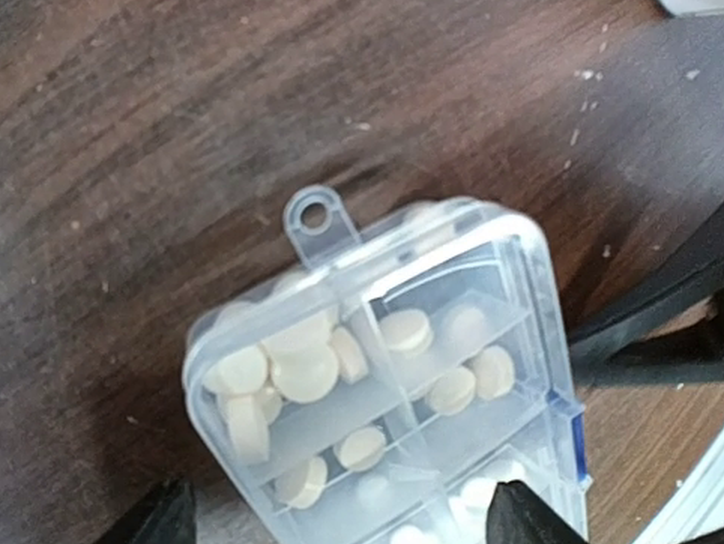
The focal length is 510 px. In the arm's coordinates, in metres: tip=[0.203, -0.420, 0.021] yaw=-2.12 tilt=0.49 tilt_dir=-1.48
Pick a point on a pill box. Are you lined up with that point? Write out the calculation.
Pill box: at (407, 346)
Where the gripper would land: (341, 510)
Offset right in the picture ≈ 0.012 m
Offset up in the picture ≈ 0.036 m
Picture right, in the arm's axes = (cos(yaw), sin(yaw)) = (cos(-2.12), sin(-2.12)) = (-0.522, -0.853)
Picture up, in the arm's axes = (-sin(yaw), cos(yaw)) = (0.853, -0.522)
Move = offset right * picture right + offset up * picture up = 0.012 * (-0.522, -0.853) + 0.036 * (0.853, -0.522) = (0.024, -0.029) m
Goal = tip + move = (0.203, -0.420) + (0.024, -0.029) = (0.227, -0.449) m
Length of the move = sqrt(0.024^2 + (-0.029)^2) = 0.038 m
Lined up (within 0.02 m)? 0.038 >= 0.02, so no
